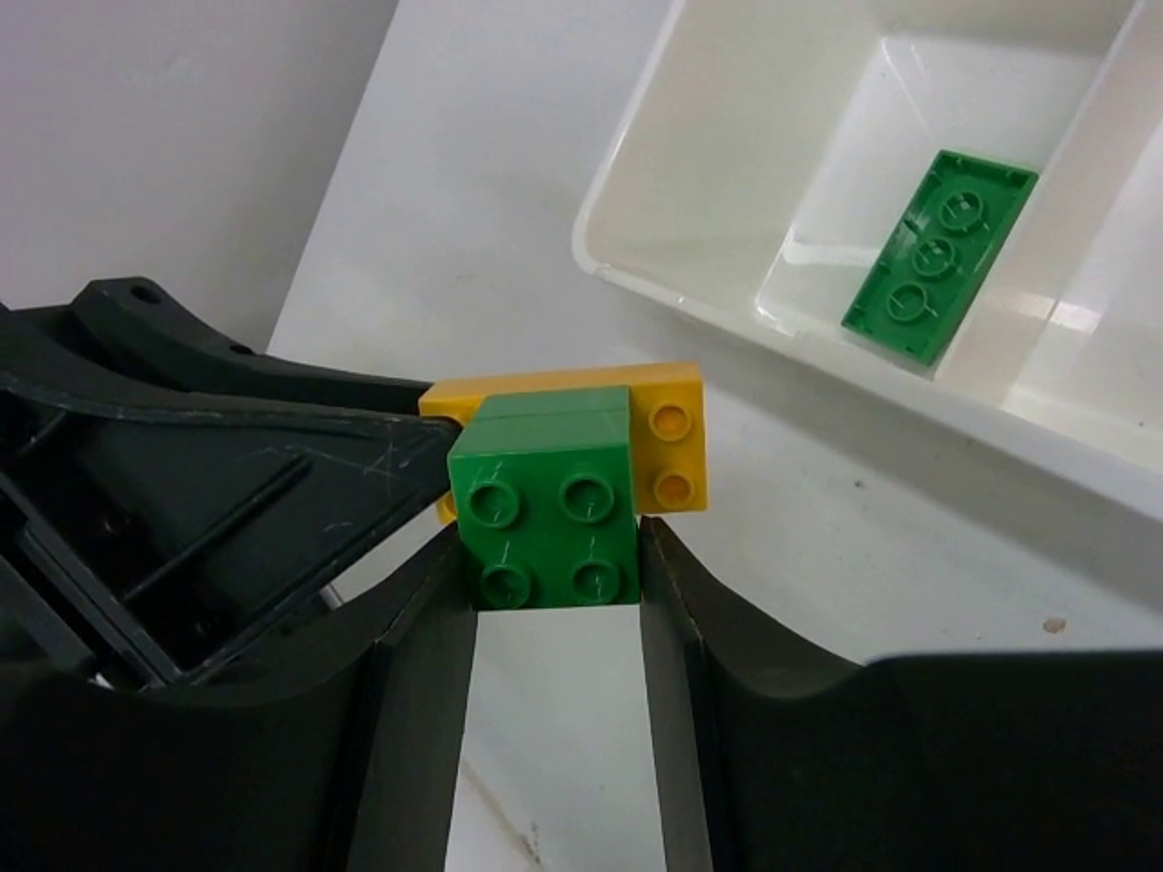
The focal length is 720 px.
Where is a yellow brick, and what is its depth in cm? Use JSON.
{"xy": [667, 431], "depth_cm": 15.3}
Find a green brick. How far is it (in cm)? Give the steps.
Position in the image: (914, 298)
Edges: (887, 347), (989, 163)
Span in pixels = √((989 − 887)² + (347 − 163)²) = 210 px
Actual span ≈ 6.3 cm
Distance from the camera = focal length × actual span ÷ span in pixels = 720 × 6.3 ÷ 210 = 21.6 cm
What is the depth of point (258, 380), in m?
0.184
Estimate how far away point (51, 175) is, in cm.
48.5
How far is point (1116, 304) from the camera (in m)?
0.202
